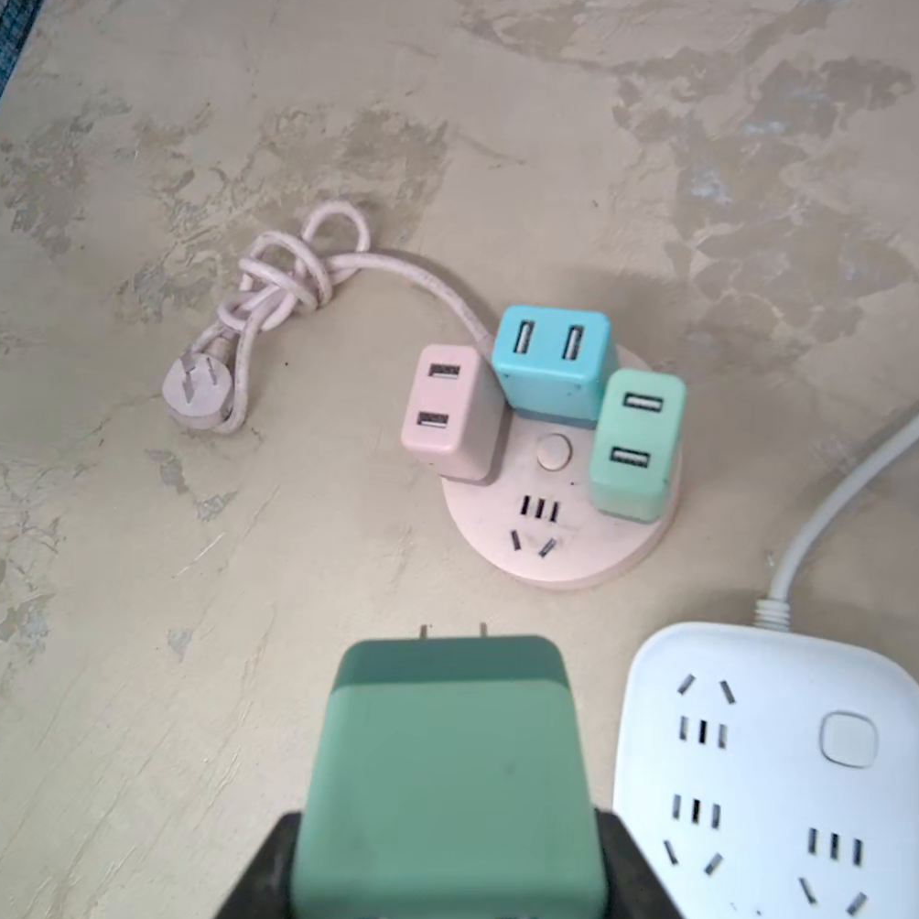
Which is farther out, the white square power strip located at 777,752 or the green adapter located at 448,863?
The white square power strip is the more distant one.
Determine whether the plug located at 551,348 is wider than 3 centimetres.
yes
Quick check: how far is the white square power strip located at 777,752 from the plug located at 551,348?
Roughly 15.0 centimetres in a straight line.
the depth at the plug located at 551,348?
Its depth is about 21.8 centimetres.
